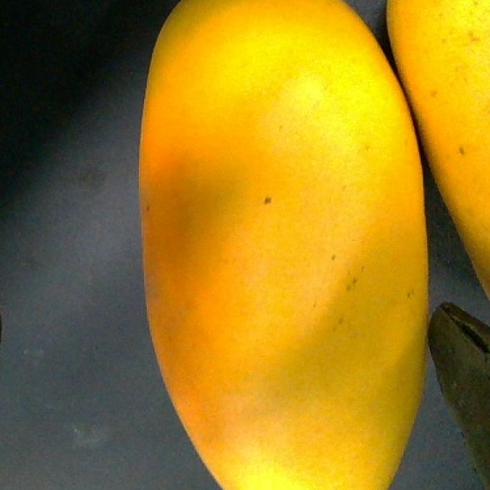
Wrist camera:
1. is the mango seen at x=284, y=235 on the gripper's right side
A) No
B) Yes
B)
